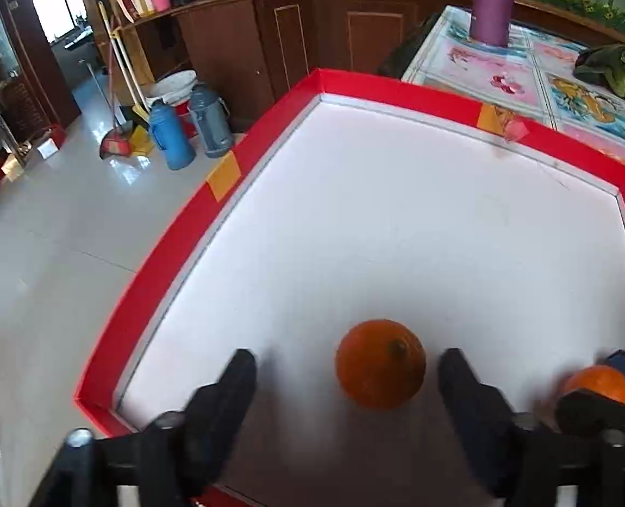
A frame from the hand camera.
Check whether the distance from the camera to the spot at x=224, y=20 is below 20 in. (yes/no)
no
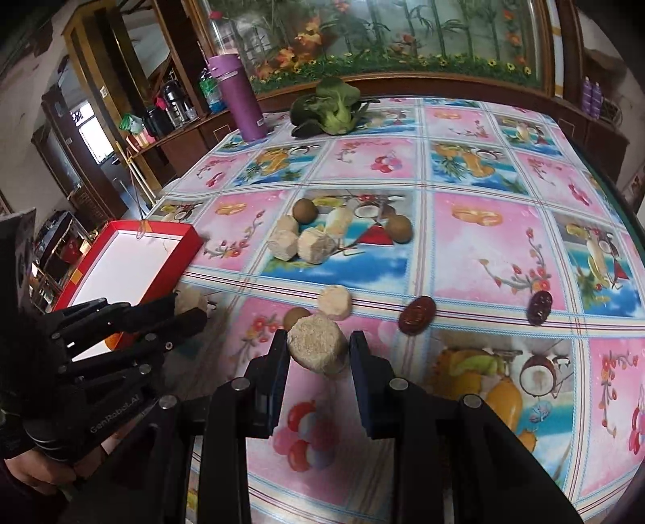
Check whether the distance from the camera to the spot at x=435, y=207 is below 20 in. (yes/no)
yes
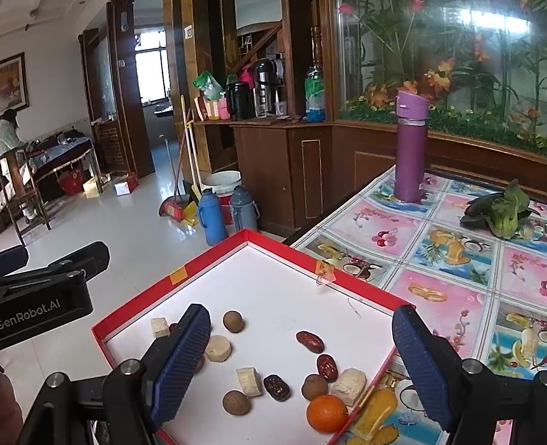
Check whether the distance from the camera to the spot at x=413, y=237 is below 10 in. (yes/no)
no
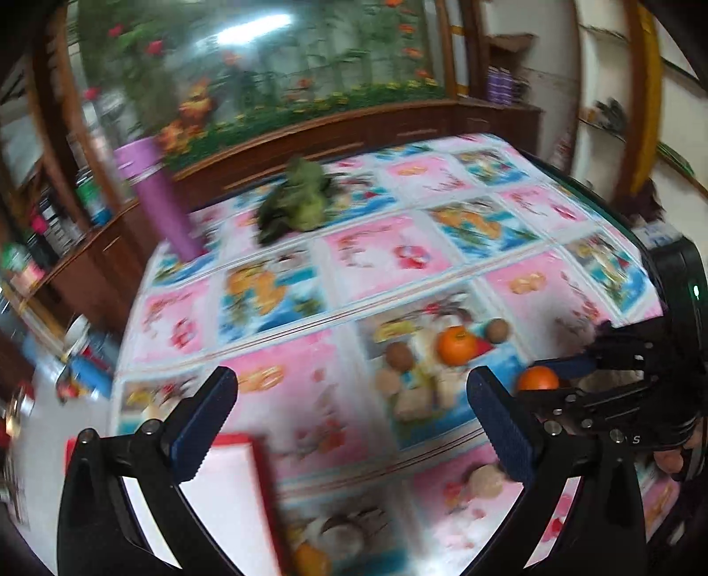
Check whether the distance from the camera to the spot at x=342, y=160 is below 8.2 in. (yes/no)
no
